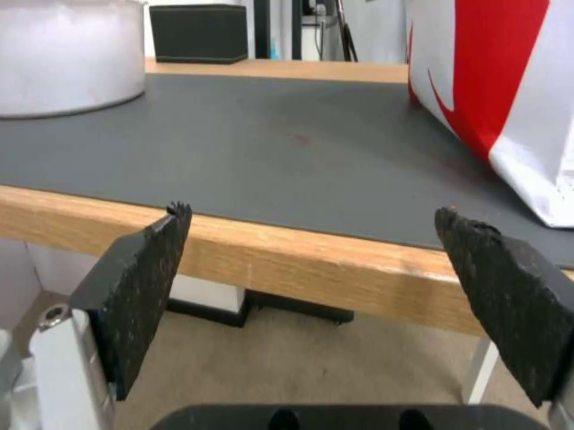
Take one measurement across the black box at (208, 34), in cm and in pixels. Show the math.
Actual size ≈ 22.7 cm
Edge pixels: (153, 34), (247, 34)
Apparent size = 247 − 153 = 94 px
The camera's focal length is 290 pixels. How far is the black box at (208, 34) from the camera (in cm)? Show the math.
Depth = focal length × actual size / apparent size = 290 × 22.7 / 94 = 70.0 cm
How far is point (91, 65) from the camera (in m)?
0.327
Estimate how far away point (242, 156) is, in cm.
25.9
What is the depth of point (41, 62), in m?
0.305
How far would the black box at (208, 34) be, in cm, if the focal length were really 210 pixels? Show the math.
Depth = focal length × actual size / apparent size = 210 × 22.7 / 94 = 50.7 cm
